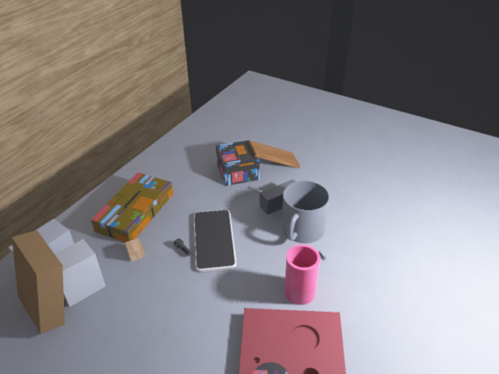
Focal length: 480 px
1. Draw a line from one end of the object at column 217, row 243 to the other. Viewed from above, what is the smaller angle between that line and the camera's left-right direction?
83 deg
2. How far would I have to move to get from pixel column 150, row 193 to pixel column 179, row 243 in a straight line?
13.6 centimeters
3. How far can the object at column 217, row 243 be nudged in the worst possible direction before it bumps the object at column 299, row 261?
9.6 centimeters
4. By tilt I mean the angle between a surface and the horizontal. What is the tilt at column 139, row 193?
0 deg
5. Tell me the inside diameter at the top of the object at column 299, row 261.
4.4 centimeters
